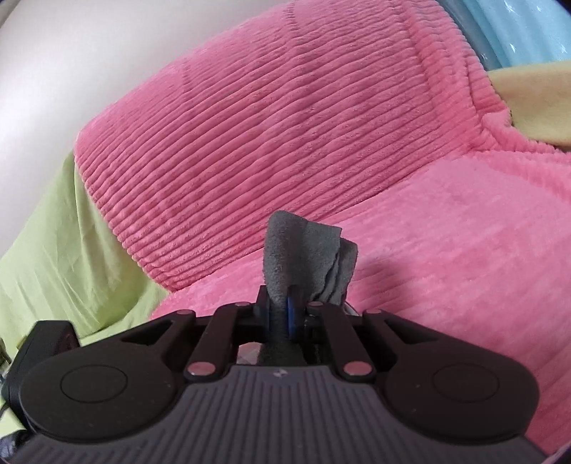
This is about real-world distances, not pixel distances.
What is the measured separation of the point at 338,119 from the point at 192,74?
278 mm

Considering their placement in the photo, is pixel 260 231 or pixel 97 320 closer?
pixel 260 231

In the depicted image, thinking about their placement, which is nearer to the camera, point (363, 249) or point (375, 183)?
point (363, 249)

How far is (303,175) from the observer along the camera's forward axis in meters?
0.44

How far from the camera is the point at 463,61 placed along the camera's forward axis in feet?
1.10

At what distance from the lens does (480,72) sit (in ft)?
1.06

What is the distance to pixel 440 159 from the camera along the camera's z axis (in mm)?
430

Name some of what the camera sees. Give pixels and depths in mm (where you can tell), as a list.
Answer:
- green sheet (64, 243): 548 mm
- folded grey cloth (303, 257): 157 mm
- yellow cloth (535, 104)

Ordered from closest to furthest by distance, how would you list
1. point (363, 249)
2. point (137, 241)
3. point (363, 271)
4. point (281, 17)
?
point (363, 271) < point (363, 249) < point (281, 17) < point (137, 241)

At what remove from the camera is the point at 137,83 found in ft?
1.78

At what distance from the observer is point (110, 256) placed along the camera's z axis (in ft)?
1.77

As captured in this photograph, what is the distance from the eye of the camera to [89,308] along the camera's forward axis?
58.8 centimetres

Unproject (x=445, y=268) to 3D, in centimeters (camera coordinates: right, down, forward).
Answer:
(16.7, 4.1, 22.8)

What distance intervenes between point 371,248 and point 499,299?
0.611 feet

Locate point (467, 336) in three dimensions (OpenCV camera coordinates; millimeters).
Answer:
(144, 83, 154)

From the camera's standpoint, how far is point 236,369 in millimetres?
56

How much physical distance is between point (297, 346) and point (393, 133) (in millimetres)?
434

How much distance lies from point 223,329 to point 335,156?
0.40 meters
